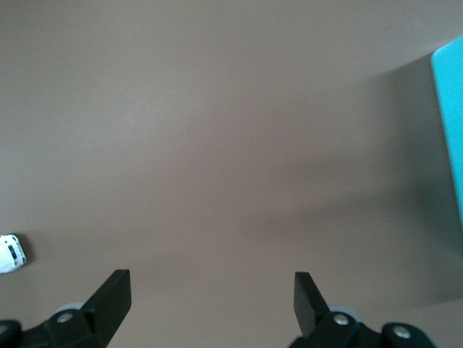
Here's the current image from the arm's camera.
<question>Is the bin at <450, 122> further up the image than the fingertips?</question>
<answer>yes</answer>
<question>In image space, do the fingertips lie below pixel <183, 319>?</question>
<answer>no</answer>
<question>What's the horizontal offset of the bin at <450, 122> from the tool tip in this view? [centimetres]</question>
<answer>right: 28.3cm</answer>
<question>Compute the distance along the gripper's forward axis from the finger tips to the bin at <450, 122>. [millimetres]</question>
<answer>192mm</answer>
